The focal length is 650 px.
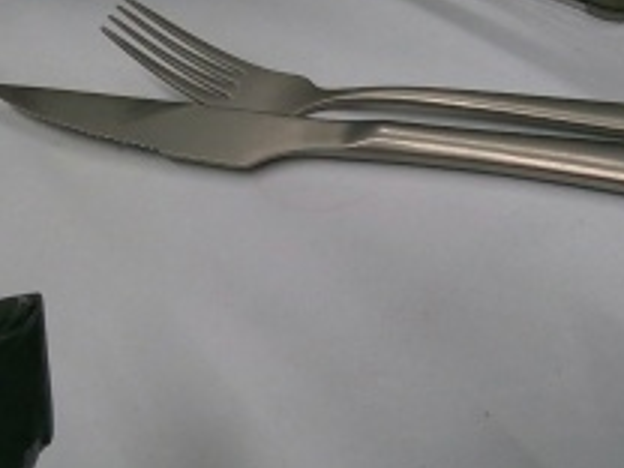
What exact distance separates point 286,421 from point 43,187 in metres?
0.103

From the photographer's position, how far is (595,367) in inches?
5.01

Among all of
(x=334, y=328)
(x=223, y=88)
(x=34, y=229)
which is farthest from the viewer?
(x=223, y=88)

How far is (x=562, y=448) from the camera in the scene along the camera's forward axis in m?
0.118

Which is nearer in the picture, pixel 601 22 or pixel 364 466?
pixel 364 466

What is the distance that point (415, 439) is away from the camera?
12.2 cm

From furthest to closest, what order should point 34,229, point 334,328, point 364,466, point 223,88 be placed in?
point 223,88
point 34,229
point 334,328
point 364,466

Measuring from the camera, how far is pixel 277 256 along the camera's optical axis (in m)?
0.155

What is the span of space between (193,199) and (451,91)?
0.248 ft

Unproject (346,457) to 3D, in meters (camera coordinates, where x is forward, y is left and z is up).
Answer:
(0.121, -0.006, -0.042)

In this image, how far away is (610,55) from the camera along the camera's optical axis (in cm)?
19.0

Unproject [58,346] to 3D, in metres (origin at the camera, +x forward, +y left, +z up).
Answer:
(0.146, 0.058, -0.026)

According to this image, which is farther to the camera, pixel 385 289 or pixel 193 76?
pixel 193 76

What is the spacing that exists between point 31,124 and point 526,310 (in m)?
0.156

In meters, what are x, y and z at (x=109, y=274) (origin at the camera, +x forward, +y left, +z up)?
(0.158, 0.050, -0.010)

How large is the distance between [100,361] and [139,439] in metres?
0.022

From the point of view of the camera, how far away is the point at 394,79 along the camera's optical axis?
19.5 cm

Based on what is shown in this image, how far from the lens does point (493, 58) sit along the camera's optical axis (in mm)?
195

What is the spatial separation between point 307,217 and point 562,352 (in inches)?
2.62

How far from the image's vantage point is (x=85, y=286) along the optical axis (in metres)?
0.157

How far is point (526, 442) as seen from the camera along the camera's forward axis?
0.390 ft

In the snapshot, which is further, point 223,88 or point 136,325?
point 223,88
